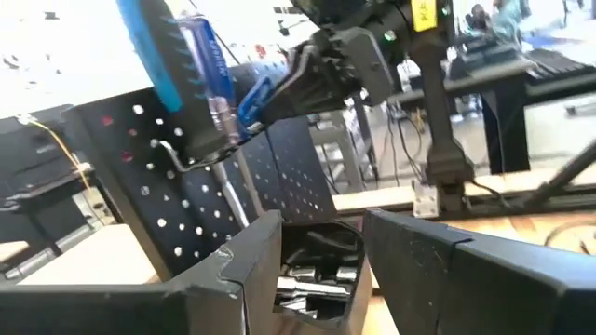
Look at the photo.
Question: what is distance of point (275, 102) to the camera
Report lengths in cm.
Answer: 26.7

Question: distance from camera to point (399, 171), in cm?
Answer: 278.1

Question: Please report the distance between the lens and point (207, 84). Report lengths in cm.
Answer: 24.3

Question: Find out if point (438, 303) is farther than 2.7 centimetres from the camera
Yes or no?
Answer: yes

